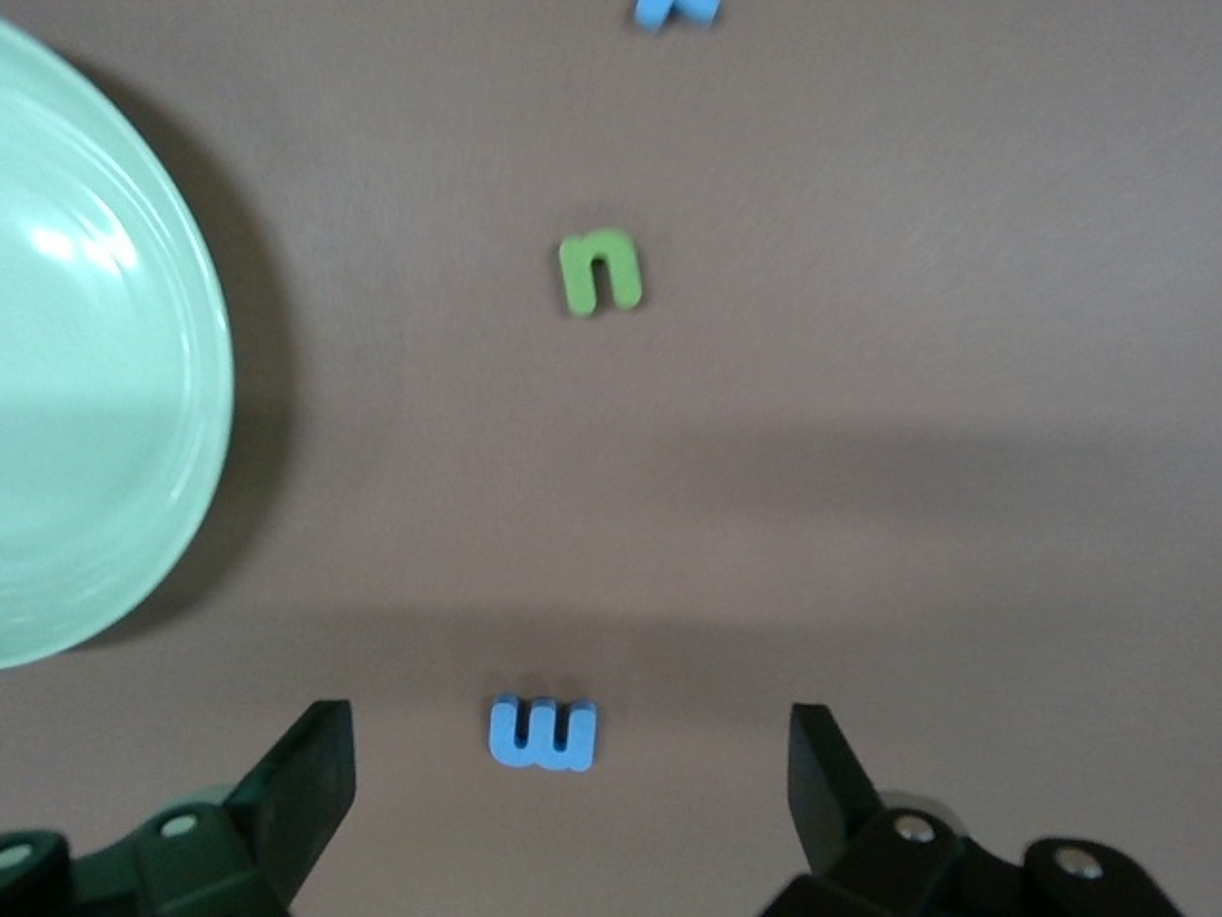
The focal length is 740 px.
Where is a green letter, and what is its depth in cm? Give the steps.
Position in the image: (608, 247)
Opposite edges: (564, 278), (637, 265)
Span in the image = √((637 - 564)² + (278 - 265)²) = 74 px
Real span ≈ 2.3 cm
Distance = focal length · real span / span in the image = 740 · 2.3 / 74 = 23.0 cm
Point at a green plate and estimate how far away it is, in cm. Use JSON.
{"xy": [117, 358], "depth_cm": 23.3}
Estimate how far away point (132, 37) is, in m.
0.222
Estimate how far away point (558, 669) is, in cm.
25.9
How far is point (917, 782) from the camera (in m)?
0.268
